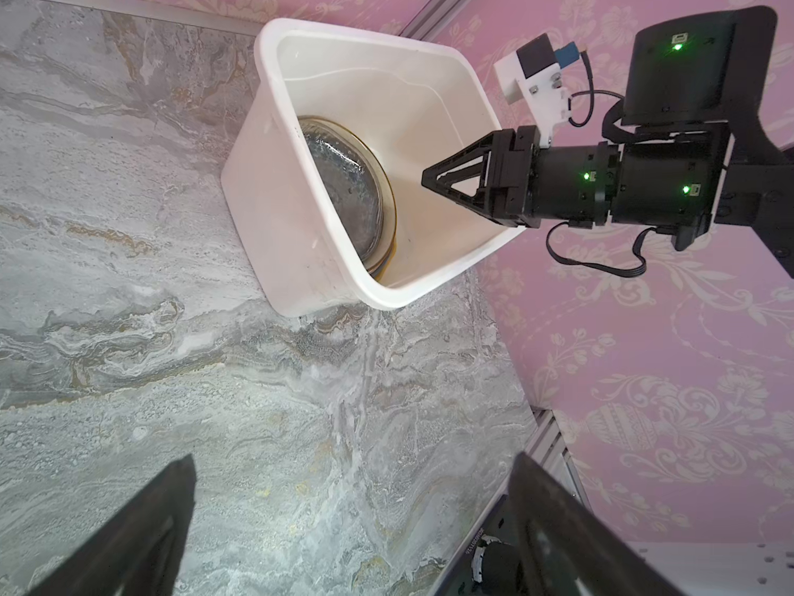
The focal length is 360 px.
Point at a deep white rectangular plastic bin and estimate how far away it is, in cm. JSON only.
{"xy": [400, 89], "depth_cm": 45.8}
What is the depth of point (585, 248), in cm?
59.0
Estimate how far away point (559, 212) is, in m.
0.29
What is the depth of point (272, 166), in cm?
29.9
